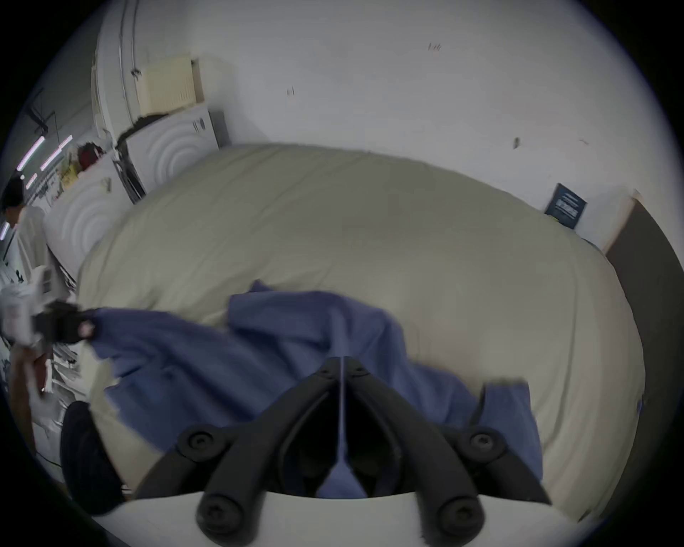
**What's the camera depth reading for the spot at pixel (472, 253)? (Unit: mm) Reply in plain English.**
The spot at pixel (472, 253) sits 313 mm from the camera.

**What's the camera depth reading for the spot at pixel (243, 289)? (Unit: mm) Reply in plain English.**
The spot at pixel (243, 289) sits 276 mm from the camera.

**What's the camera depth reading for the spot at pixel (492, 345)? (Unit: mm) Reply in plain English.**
The spot at pixel (492, 345) sits 206 mm from the camera.

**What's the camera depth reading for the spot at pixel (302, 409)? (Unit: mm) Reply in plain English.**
The spot at pixel (302, 409) sits 63 mm from the camera.

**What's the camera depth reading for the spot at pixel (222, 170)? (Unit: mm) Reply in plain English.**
The spot at pixel (222, 170) sits 638 mm from the camera.

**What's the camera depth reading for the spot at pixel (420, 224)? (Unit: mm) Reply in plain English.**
The spot at pixel (420, 224) sits 366 mm from the camera.

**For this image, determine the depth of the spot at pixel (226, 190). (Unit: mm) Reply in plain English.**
The spot at pixel (226, 190) sits 507 mm from the camera.

